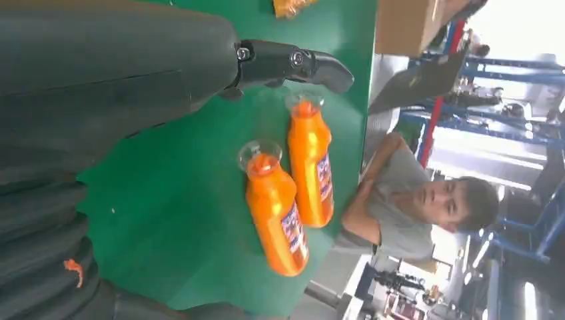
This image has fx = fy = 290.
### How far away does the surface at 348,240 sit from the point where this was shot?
104.6 centimeters

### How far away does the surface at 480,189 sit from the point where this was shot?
79.7 centimeters

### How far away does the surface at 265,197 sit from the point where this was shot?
40.2 centimeters

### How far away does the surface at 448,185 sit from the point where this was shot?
84.1 centimeters

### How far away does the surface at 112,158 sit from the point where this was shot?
24.3 centimeters

